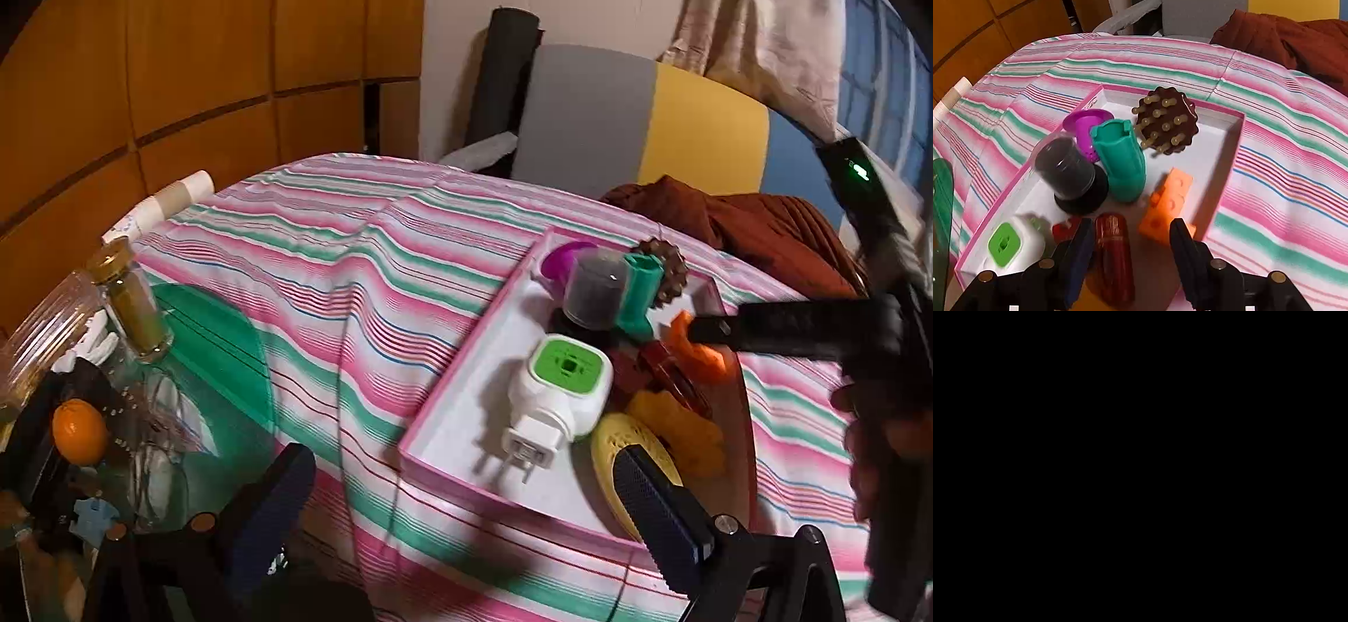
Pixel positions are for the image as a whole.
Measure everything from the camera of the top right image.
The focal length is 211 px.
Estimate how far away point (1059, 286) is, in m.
0.070
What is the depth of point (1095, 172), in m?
0.191
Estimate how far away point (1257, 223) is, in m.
0.154
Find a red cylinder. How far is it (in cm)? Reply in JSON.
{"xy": [1114, 260], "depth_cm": 14.0}
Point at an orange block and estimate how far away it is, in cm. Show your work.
Location: (1171, 198)
Edge pixels: (1150, 198), (1181, 210)
Apparent span = sqrt((1181 - 1150)^2 + (210 - 198)^2) = 33 px
Actual span: about 2.6 cm
Distance from the camera = focal length * actual span / apparent span = 211 * 2.6 / 33 = 16.6 cm
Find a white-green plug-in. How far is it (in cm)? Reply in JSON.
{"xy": [1013, 243], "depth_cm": 14.3}
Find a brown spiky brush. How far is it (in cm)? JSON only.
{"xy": [1167, 124], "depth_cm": 17.5}
